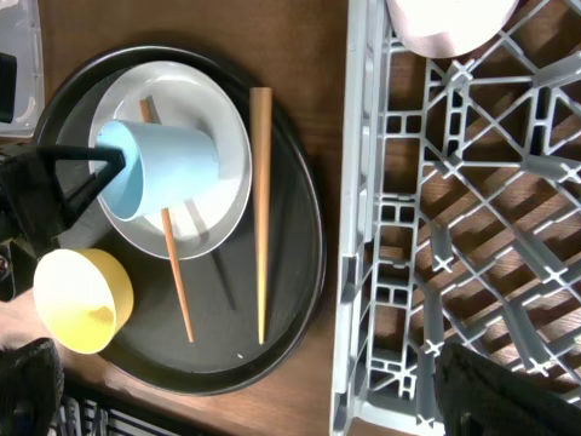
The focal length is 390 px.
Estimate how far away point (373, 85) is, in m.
0.242
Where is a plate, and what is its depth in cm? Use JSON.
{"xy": [194, 107], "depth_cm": 36.9}
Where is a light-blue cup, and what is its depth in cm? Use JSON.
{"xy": [170, 173], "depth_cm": 31.4}
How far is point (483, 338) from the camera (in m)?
0.302
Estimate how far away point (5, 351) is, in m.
0.587
